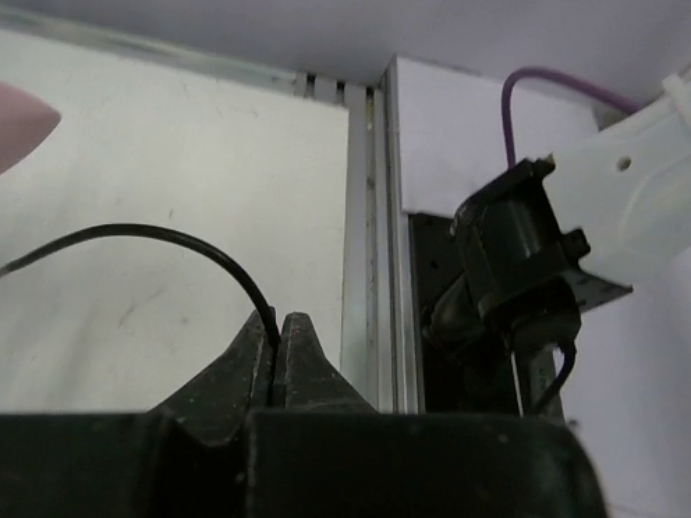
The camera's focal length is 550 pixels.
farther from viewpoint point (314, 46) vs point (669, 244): Point (314, 46)
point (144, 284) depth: 13.7 inches
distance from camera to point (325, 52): 20.6 inches
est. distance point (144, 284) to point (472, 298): 8.1 inches
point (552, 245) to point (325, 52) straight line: 13.3 inches
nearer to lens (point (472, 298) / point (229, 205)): Point (472, 298)
